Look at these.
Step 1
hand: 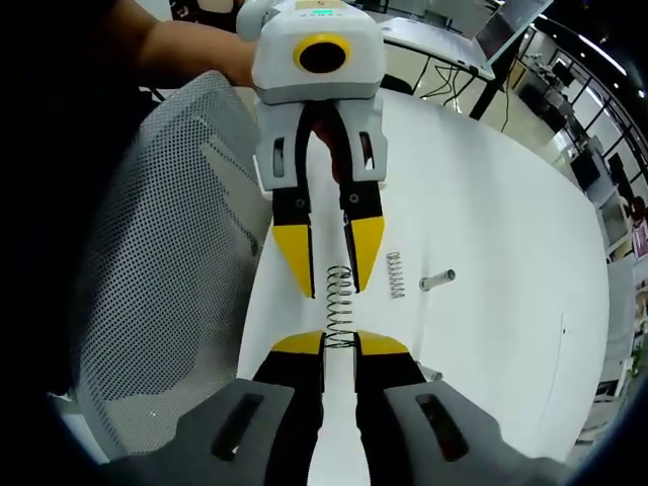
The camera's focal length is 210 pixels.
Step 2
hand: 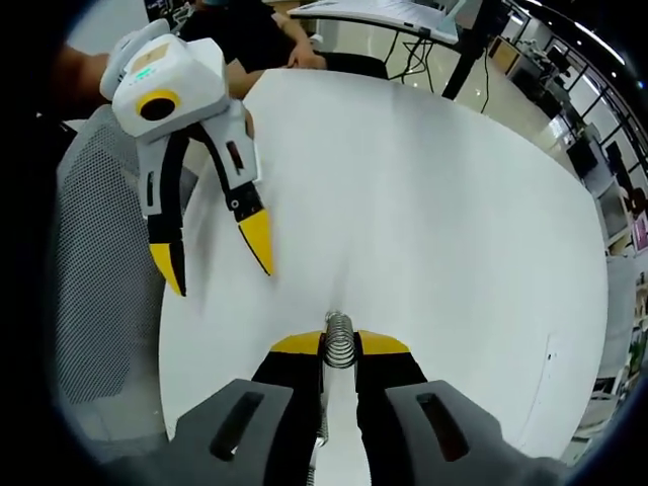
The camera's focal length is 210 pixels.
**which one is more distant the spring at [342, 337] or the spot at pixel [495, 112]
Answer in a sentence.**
It would be the spot at pixel [495, 112].

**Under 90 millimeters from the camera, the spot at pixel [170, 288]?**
no

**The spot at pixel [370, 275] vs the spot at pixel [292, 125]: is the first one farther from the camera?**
no

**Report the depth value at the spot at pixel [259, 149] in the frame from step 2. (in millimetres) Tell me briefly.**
Depth: 251 millimeters.

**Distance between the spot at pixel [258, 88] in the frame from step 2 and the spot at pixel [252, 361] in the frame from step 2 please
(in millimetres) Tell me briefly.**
Approximately 419 millimeters.

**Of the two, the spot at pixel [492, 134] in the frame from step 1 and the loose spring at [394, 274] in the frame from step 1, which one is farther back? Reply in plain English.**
Farther: the spot at pixel [492, 134] in the frame from step 1

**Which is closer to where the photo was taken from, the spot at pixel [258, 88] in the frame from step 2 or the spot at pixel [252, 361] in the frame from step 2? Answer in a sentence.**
The spot at pixel [252, 361] in the frame from step 2 is closer to the camera.

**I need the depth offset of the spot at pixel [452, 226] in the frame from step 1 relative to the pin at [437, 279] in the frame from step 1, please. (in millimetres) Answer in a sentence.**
It's 68 millimeters farther away.

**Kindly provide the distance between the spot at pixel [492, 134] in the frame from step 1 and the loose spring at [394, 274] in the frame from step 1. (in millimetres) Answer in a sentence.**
That's roughly 458 millimeters.

